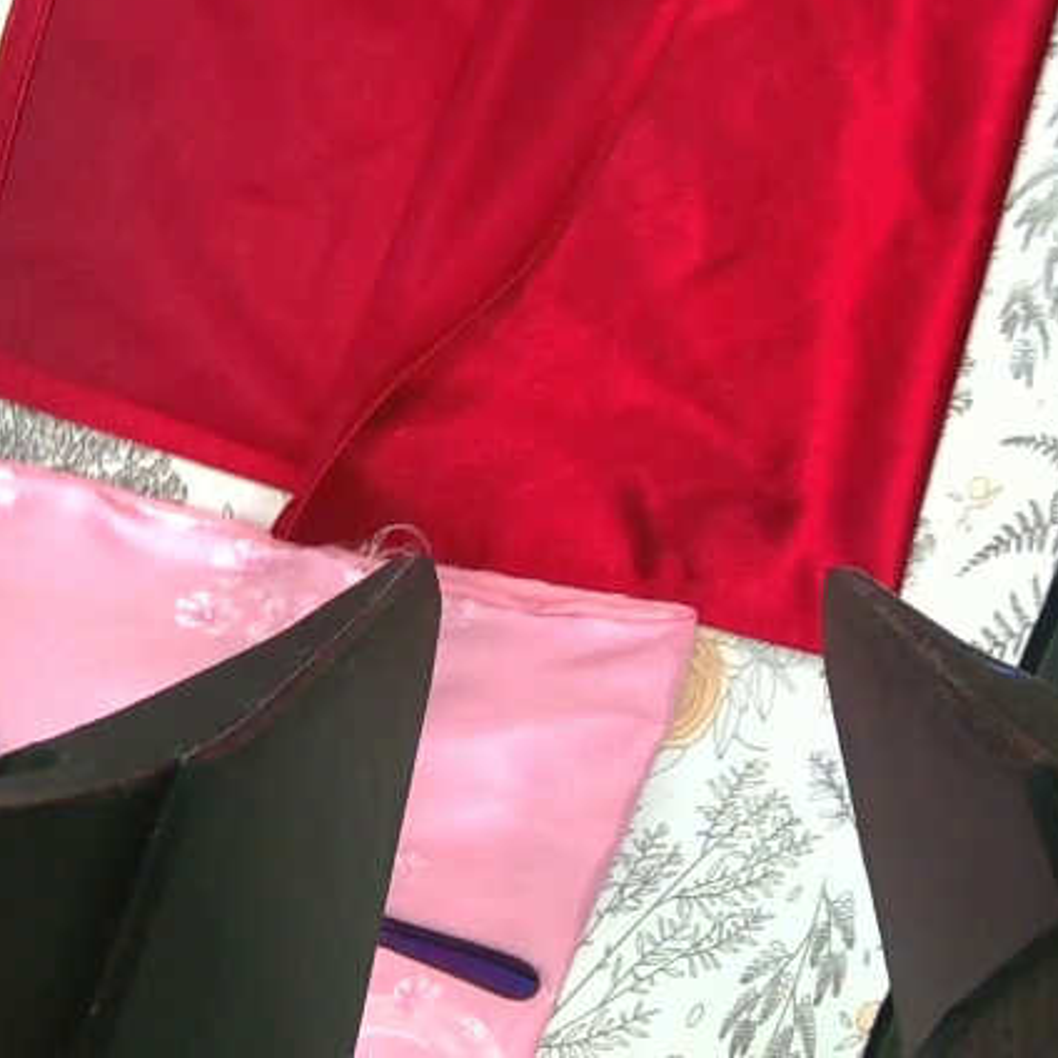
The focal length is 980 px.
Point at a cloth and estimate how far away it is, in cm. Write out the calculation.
Location: (600, 170)
Endpoints: (1, 50), (984, 261)
Apparent size = √((984 - 1)² + (261 - 50)²) = 1005 px
Real size ≈ 26.3 cm
Distance from the camera = focal length · real size / apparent size = 980 · 26.3 / 1005 = 25.6 cm
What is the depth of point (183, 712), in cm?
8.6
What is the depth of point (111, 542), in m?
0.23
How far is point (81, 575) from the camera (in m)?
0.23
